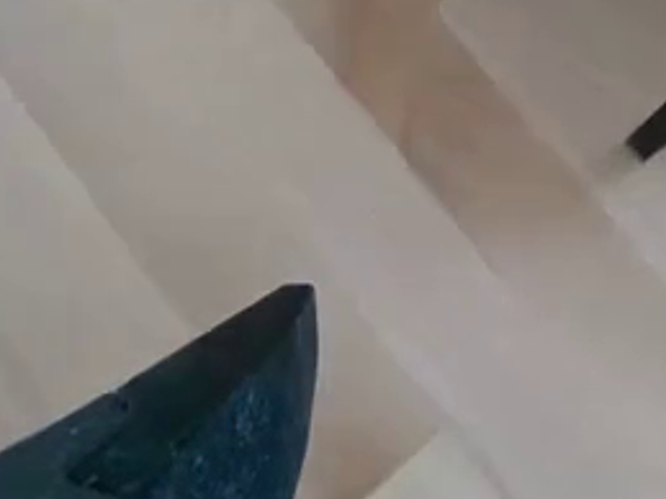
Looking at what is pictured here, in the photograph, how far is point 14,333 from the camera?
0.921 ft

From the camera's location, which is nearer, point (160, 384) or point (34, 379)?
point (160, 384)

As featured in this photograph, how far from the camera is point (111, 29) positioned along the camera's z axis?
30.7 cm

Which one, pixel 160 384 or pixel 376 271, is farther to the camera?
pixel 376 271

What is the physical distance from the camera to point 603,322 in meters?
0.289

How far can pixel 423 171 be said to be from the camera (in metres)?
0.300

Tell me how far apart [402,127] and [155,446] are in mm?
246

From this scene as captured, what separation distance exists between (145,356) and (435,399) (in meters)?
0.094

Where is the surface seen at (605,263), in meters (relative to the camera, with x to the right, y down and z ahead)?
(0.099, 0.005, 0.294)

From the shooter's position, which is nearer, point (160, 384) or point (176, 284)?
point (160, 384)

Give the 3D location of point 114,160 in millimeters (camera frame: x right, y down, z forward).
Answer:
(-73, -31, 296)

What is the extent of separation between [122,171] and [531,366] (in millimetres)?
154

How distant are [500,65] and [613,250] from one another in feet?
0.270

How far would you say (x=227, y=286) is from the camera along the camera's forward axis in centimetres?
28.7

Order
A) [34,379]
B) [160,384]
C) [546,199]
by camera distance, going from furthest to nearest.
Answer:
[546,199] → [34,379] → [160,384]

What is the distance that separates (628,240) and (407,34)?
0.114 meters

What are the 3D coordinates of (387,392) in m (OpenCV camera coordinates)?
(0.019, 0.047, 0.281)

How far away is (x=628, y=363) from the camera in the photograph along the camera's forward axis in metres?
0.286

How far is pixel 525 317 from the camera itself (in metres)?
0.288

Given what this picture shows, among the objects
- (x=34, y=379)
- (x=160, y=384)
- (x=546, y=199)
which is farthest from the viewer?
(x=546, y=199)

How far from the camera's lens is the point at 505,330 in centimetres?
28.7

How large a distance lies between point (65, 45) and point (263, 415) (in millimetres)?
253

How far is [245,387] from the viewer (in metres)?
0.079
